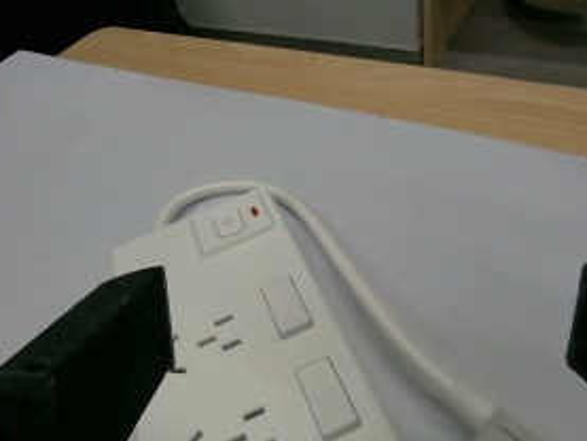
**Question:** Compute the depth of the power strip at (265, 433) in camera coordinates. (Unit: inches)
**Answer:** approximately 6.3 in

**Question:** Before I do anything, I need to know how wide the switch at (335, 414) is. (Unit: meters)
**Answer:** approximately 0.013 m

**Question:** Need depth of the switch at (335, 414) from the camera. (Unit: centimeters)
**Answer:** approximately 16.0 cm

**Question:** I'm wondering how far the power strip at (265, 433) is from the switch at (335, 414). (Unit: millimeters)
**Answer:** approximately 25 mm

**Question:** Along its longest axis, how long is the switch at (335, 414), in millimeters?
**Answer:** approximately 28 mm

